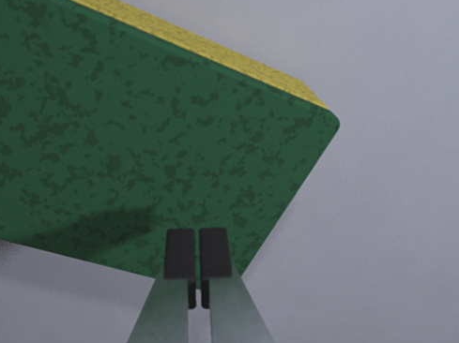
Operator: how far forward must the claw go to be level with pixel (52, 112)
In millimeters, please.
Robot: 15 millimeters.
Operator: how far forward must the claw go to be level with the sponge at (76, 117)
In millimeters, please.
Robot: 16 millimeters.
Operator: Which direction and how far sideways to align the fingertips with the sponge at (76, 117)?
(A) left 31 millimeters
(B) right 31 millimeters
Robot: A
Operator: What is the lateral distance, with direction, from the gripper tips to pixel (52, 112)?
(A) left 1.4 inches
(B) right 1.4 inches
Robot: A
